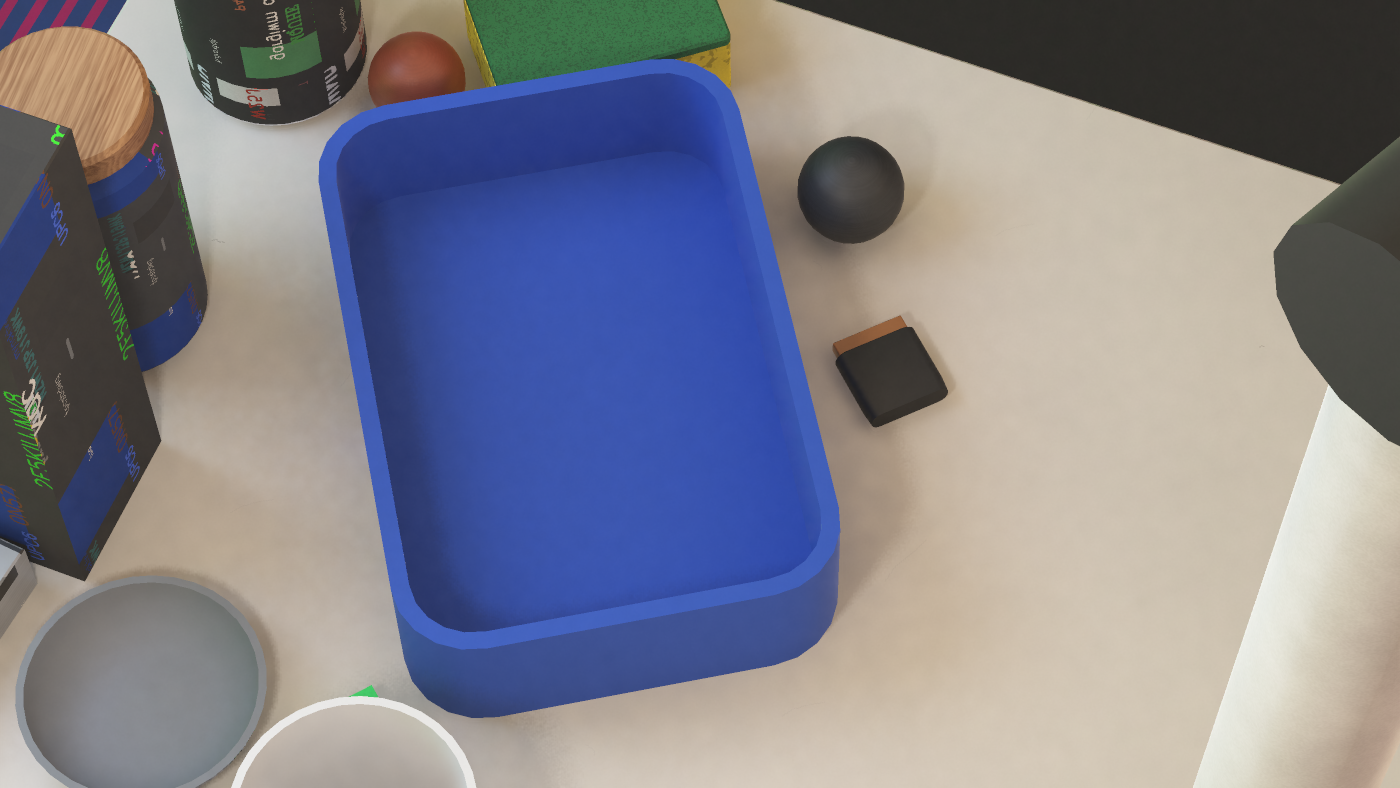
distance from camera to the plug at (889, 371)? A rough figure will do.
5 feet from the camera.

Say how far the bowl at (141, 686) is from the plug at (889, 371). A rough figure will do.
Around 1 foot, point to point.

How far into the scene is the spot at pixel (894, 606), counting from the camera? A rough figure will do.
Approximately 5 feet.

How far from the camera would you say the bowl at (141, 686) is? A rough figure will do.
It's about 5 feet away.

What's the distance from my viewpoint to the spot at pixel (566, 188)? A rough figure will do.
Roughly 5 feet from the viewpoint.

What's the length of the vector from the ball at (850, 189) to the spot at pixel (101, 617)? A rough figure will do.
1 foot or so.

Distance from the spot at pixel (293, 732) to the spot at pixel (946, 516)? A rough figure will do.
Around 1 foot, point to point.

